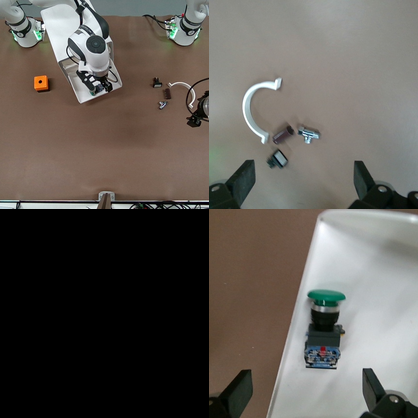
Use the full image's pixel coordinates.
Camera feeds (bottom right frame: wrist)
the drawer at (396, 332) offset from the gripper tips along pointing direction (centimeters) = 6.3
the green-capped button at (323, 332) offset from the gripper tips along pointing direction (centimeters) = 4.1
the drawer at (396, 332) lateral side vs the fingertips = right
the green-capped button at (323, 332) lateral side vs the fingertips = right
